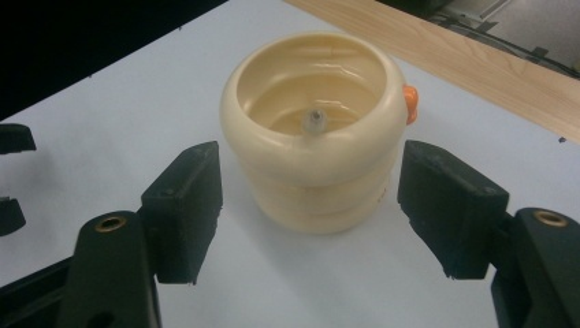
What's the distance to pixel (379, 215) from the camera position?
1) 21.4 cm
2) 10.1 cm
1) 21.4 cm
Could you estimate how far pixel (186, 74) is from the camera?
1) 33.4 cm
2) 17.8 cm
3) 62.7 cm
1) 33.4 cm
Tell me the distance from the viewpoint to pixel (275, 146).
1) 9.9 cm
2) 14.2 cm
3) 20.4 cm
2) 14.2 cm
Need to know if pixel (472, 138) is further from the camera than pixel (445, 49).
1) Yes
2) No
2) No
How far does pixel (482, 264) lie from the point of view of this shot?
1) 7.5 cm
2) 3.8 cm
1) 7.5 cm
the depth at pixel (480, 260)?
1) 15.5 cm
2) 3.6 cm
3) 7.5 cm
3) 7.5 cm
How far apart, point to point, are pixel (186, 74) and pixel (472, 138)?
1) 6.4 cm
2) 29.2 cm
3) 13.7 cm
2) 29.2 cm
